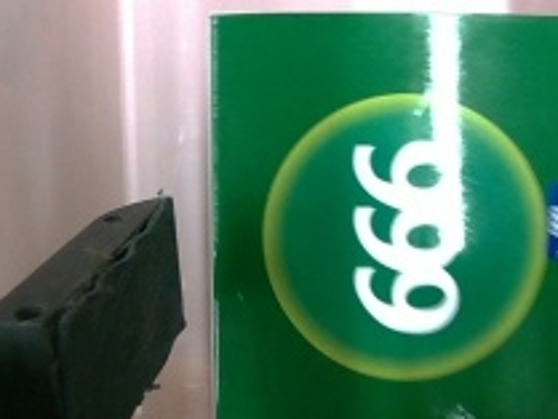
**Measure how far point (431,137) and point (529,100) are from each other. [centimetres]**
2.1 centimeters

**Measure how far point (532,214) and point (9,86) are from each other. [centimetres]**
14.2 centimeters

**Measure how far point (284,52) and point (377,372) are from each other. [centimetres]**
6.6 centimeters

**Is point (9,86) located more distant from the camera compared to point (532,214)?**
Yep

**Point (484,174) is how far from the camera? [centimetres]**
10.9 centimeters

**Find the distance between point (377,372) and the camera. [centimetres]**
11.4 centimeters

**Tell me the distance from the viewpoint to point (284,52). [centimetres]**
11.4 centimeters

**Depth reading at point (529,100)? [centimetres]**
10.8 centimeters

